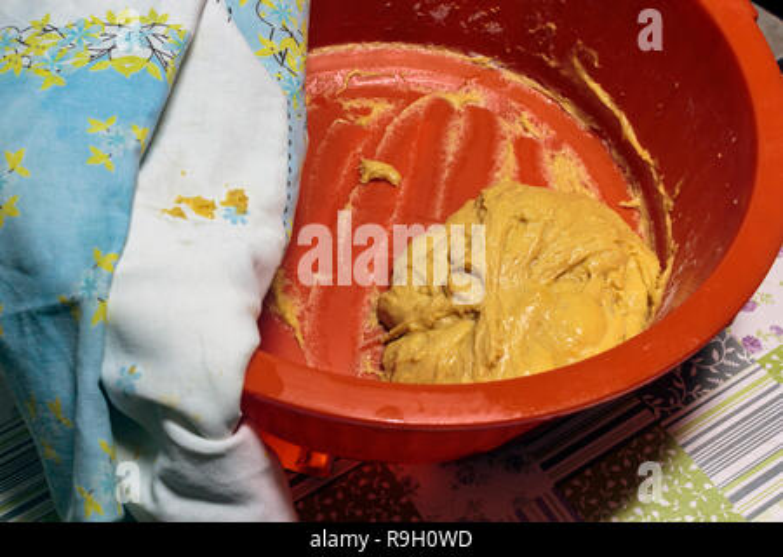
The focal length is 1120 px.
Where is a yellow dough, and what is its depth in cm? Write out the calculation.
Pixel: (521, 291)
Endpoints: (388, 329), (649, 249)
Apparent size = sqrt((649 - 388)^2 + (329 - 249)^2) = 273 px
True size ≈ 20.0 cm
Distance from the camera = focal length * true size / apparent size = 1120 * 20.0 / 273 = 82.1 cm
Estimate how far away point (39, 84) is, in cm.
71.4
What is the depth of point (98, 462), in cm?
68.5
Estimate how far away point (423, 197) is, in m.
0.94
